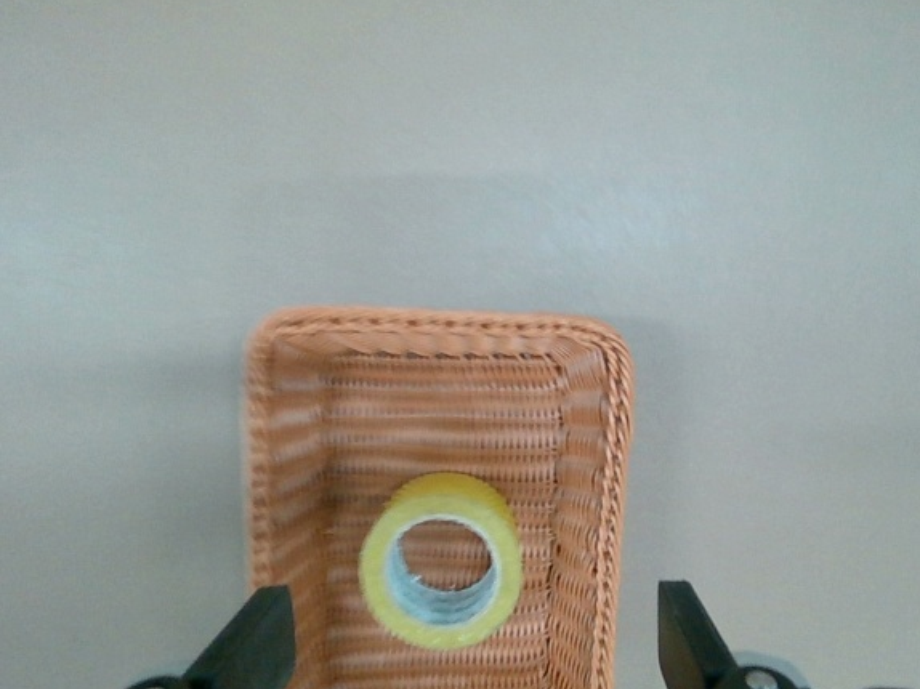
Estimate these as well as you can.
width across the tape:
10.8 centimeters.
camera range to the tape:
43.4 centimeters.
